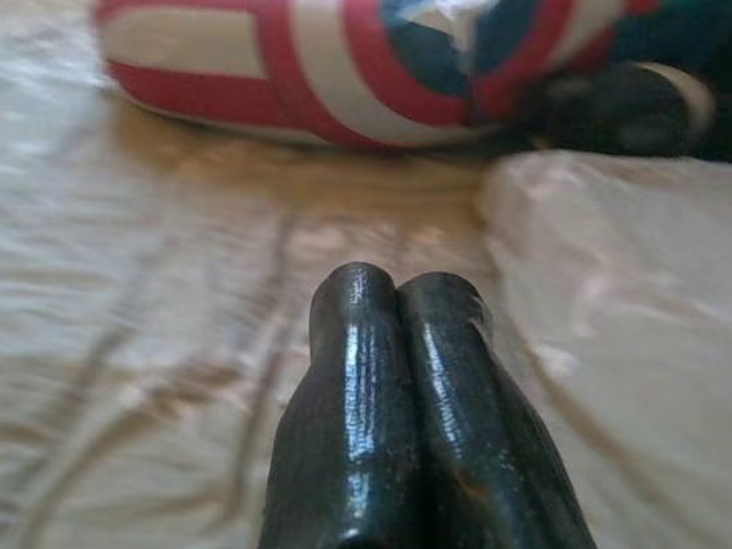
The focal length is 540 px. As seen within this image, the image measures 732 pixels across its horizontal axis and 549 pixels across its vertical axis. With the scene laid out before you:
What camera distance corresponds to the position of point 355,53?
618 millimetres

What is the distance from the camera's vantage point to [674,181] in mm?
559

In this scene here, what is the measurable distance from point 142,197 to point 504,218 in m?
0.400

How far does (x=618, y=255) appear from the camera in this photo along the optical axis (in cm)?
44.9

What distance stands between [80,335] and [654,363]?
0.430m

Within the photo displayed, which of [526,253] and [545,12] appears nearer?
[526,253]

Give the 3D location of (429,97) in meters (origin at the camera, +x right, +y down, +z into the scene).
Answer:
(0.077, -0.215, 0.646)

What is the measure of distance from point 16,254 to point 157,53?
30.1cm

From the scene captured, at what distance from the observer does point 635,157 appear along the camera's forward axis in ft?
1.988

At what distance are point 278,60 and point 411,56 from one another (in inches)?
6.17

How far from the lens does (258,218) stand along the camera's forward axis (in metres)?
0.597

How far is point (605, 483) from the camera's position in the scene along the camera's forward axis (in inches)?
12.68

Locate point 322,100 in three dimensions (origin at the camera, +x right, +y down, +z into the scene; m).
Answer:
(-0.054, -0.212, 0.643)

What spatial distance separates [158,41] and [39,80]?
0.268 m

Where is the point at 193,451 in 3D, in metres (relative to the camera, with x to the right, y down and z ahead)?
(-0.122, 0.124, 0.371)

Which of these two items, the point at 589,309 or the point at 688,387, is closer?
the point at 688,387

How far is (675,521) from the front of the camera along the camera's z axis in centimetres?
27.0

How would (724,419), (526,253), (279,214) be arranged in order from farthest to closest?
(279,214)
(526,253)
(724,419)

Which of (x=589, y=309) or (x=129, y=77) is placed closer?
(x=589, y=309)

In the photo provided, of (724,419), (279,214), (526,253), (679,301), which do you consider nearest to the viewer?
(724,419)

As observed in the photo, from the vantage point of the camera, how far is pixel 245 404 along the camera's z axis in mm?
406

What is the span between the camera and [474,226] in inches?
25.05

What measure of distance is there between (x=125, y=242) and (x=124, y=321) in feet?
0.369
